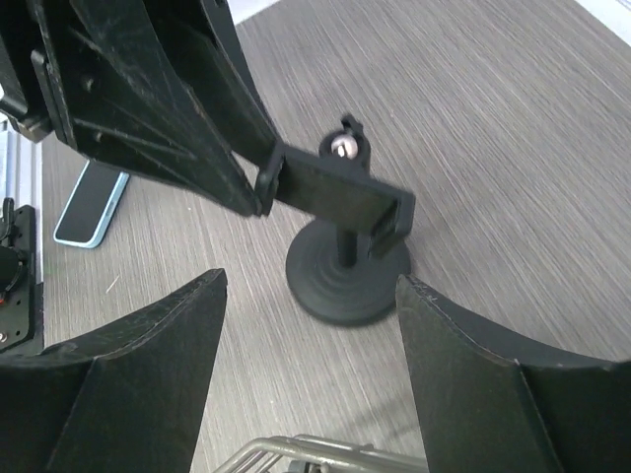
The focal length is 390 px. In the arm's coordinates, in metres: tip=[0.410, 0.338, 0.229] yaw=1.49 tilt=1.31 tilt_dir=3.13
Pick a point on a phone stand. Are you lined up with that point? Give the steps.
Phone stand: pixel (345, 281)
Where the gripper would land if lowered straight down: (376, 354)
Gap right in the image: about -0.023 m
Gap up in the image: about 0.063 m
Image right, in the arm's axes = (cos(yaw), sin(yaw)) = (cos(1.49), sin(1.49)) = (0.081, 0.997)
Image up, in the arm's axes = (-sin(yaw), cos(yaw)) = (-0.997, 0.081)
Move = gap right * image right + gap up * image up = -0.023 * (0.081, 0.997) + 0.063 * (-0.997, 0.081) = (-0.065, -0.018) m
Target = tip + move = (0.410, 0.338) + (-0.065, -0.018) = (0.345, 0.320) m
Length of the move = sqrt((-0.065)^2 + (-0.018)^2) = 0.067 m
Lined up (within 0.02 m)? 0.067 >= 0.02, so no
